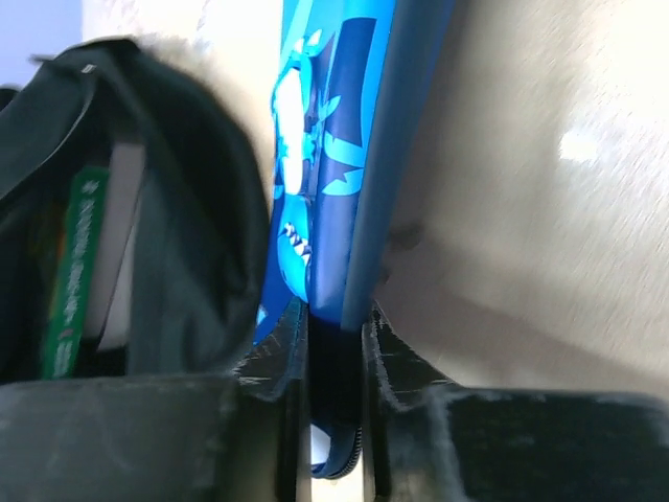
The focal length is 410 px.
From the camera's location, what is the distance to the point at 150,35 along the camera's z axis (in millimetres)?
374

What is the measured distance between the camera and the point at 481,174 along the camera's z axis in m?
0.16

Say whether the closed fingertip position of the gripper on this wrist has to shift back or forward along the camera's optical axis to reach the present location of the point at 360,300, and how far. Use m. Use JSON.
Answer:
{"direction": "back", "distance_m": 0.033}

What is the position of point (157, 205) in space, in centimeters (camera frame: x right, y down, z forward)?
(-10.4, -2.9, 22.9)

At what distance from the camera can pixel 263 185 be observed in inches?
10.24

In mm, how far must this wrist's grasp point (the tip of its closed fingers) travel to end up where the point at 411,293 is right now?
49

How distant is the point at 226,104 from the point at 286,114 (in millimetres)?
160

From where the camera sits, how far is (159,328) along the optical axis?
0.787 feet

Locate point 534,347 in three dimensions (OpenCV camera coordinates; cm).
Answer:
(7.0, 3.3, 15.0)

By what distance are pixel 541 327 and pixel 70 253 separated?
32.9 cm

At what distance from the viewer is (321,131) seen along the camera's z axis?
0.12 m

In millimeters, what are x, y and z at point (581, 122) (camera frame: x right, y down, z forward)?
(78, -44, 133)

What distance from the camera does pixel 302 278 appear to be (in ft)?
0.45

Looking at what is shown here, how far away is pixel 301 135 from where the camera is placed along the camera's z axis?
0.14 m

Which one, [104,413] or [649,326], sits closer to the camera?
[104,413]

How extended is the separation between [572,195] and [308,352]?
10.5cm

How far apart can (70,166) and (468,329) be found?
0.938 ft

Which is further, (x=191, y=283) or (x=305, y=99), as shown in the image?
(x=191, y=283)

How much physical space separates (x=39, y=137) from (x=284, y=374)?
11.83 inches

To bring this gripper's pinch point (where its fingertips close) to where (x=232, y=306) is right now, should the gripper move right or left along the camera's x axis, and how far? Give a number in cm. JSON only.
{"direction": "left", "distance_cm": 6.3}

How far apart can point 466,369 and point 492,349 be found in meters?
0.01

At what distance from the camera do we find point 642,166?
4.83 inches

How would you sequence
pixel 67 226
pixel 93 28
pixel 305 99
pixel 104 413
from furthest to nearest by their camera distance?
pixel 93 28 > pixel 67 226 > pixel 305 99 > pixel 104 413

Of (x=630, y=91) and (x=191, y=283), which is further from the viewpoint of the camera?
(x=191, y=283)

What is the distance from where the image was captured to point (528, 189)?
0.482 ft

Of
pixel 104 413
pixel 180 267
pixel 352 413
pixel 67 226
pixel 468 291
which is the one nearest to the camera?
pixel 104 413

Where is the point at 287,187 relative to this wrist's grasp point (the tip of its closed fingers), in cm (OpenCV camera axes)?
(-1.9, -4.4, 0.5)
